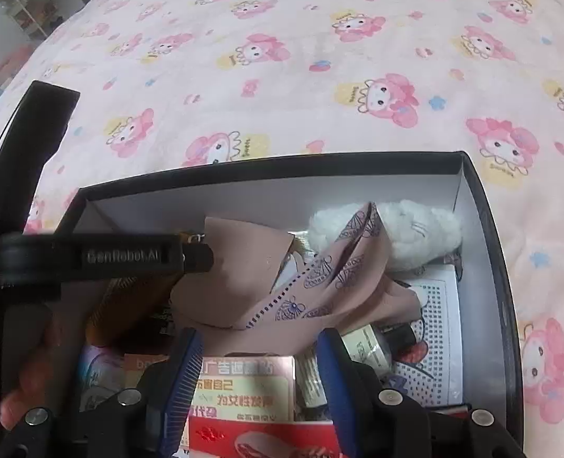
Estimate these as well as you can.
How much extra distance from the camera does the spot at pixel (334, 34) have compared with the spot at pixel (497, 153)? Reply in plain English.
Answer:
Approximately 14.0cm.
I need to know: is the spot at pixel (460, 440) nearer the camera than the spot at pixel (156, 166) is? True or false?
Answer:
True
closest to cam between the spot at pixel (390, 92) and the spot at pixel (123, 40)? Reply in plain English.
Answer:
The spot at pixel (390, 92), I think.
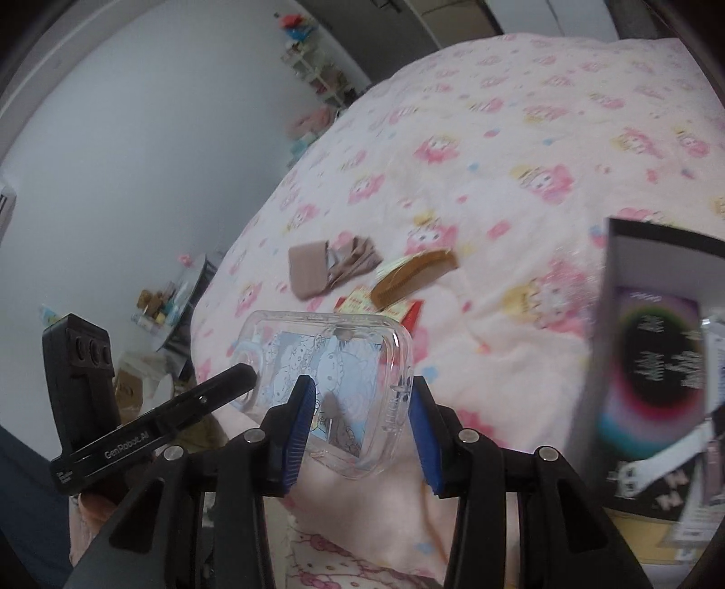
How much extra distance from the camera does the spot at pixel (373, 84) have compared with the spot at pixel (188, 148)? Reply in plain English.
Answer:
Approximately 58.3cm.
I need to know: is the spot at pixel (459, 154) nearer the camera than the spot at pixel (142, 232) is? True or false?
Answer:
True
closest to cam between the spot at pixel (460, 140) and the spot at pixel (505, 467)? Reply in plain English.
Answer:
The spot at pixel (505, 467), I think.
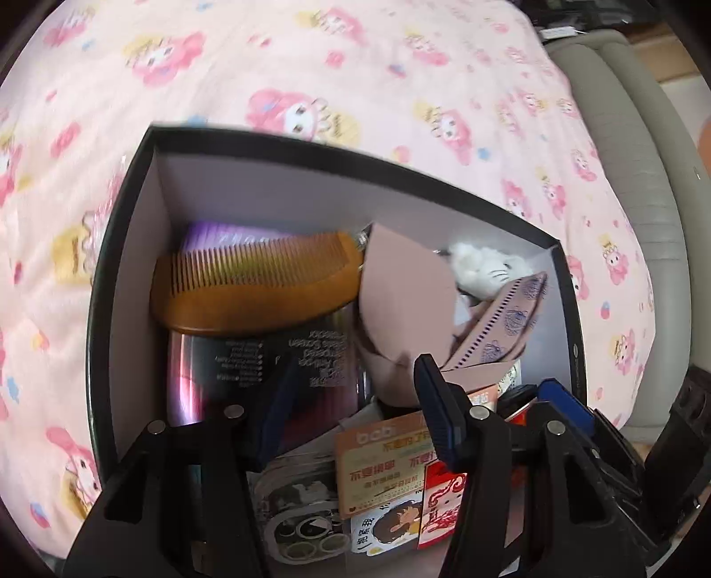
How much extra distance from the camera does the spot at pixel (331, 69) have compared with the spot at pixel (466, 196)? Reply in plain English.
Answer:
Approximately 6.7cm.
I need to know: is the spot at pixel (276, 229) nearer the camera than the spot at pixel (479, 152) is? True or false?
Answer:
True
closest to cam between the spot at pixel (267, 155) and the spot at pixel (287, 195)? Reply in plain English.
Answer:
The spot at pixel (267, 155), I think.
